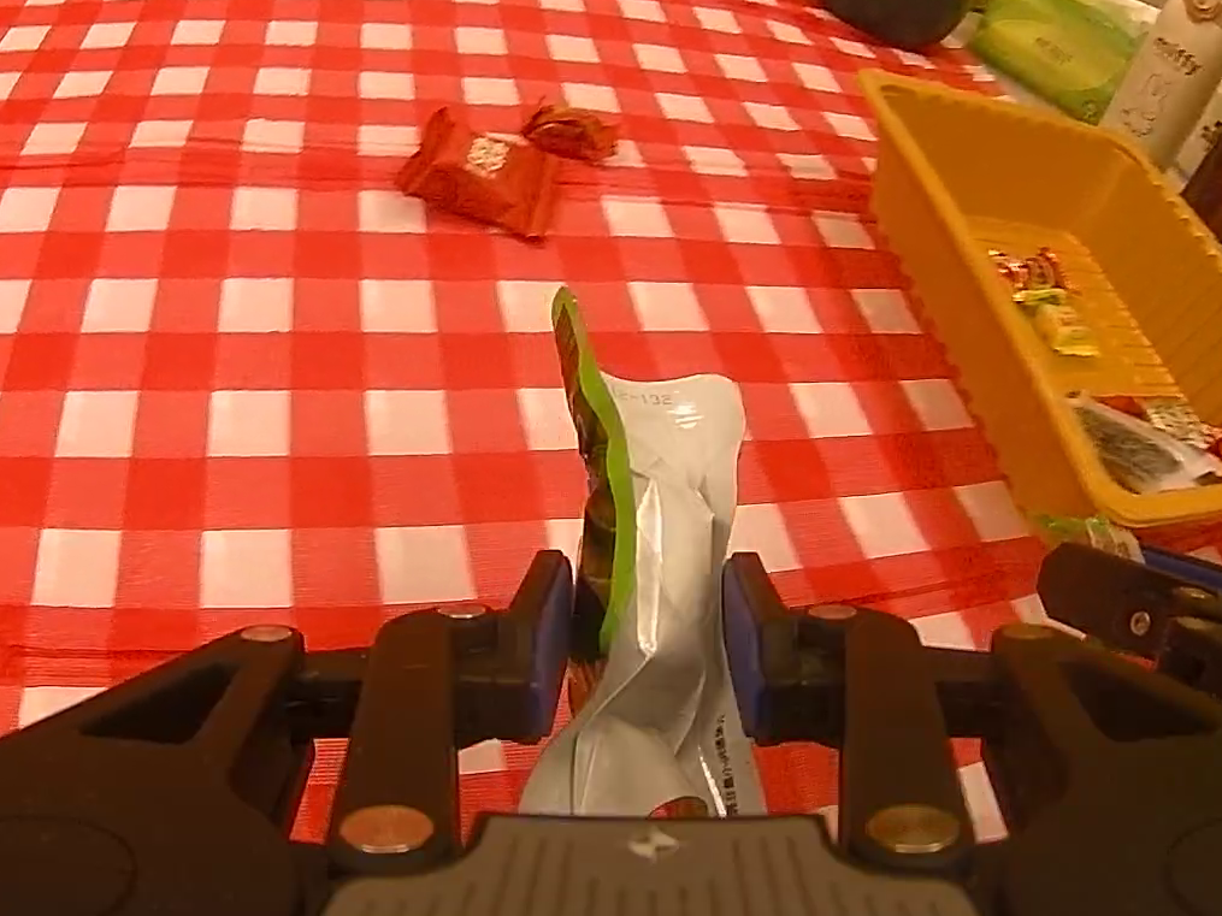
### Does a tool sliding straight from the white bottle at [1172, 77] to the red snack packet at [496, 181] move toward the image's right edge?
no

### From the camera's view, which side of the white bottle at [1172, 77] should I push, left or right, to slide it away from the red snack packet at [496, 181]?
left

### Moving straight at a fixed speed, which of the red snack packet at [496, 181] or the white bottle at [1172, 77] would take the camera more seconds to touch?
the white bottle

### If arms enter from the left and right edges of the photo and the nearer arm always does the grasp, should the right arm take the red-and-white checked cloth at [95, 349]?
no

